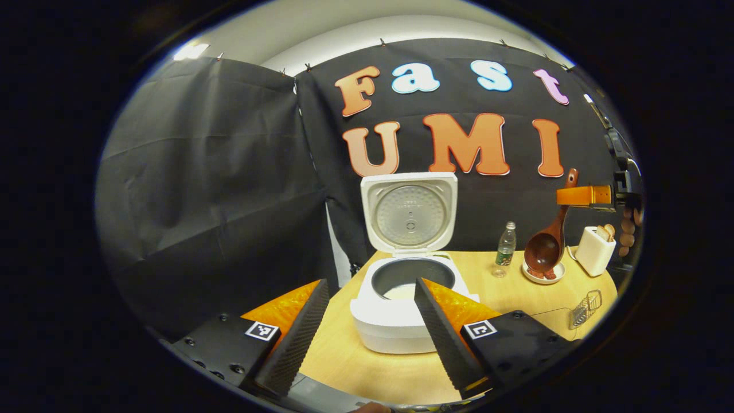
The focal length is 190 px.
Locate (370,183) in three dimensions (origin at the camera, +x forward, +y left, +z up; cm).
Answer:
(44.6, -0.8, 7.3)

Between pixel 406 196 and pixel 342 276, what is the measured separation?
1.153 meters

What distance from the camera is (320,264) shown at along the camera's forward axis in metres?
1.117

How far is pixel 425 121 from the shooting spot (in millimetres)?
708

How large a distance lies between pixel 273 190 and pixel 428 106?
853 mm

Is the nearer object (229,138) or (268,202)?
(229,138)

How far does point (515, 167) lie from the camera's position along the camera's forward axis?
0.566 metres

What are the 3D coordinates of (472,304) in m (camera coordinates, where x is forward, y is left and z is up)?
(0.090, -0.068, -0.070)

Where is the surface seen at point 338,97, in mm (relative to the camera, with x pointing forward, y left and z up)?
(900, 172, 758)

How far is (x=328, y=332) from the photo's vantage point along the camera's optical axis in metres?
0.396

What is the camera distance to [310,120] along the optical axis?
1009 millimetres

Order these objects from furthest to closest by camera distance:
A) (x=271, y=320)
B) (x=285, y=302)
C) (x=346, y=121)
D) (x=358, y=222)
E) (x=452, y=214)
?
(x=358, y=222) → (x=346, y=121) → (x=452, y=214) → (x=285, y=302) → (x=271, y=320)

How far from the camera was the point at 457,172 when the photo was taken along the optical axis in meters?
0.711

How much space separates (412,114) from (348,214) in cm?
78.4

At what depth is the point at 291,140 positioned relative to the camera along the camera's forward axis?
93.3 centimetres

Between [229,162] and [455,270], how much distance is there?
2.901 ft

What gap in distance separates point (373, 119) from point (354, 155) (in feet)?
0.822

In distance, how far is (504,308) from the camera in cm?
33.0

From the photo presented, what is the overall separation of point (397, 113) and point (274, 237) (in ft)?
2.914

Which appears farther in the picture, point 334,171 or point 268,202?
point 334,171

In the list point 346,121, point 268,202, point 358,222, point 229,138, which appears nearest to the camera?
point 229,138

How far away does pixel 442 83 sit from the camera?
606mm

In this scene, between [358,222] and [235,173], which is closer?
[235,173]
